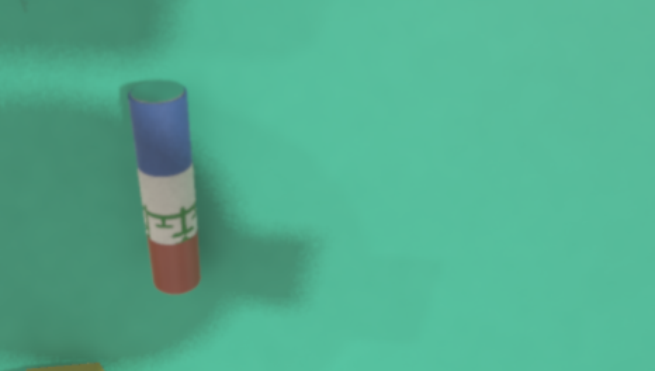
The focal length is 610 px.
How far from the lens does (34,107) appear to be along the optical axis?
0.372ft

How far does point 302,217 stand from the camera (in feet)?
0.411

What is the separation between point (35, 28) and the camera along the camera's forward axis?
0.345 ft

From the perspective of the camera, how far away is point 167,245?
117 millimetres

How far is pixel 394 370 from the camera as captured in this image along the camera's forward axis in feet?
0.486

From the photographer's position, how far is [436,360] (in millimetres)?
146

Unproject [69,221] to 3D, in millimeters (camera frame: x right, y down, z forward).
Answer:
(-57, 8, 128)

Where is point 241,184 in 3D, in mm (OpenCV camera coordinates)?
(-18, 0, 122)

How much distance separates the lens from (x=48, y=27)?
0.345 feet

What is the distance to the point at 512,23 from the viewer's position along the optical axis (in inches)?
4.12
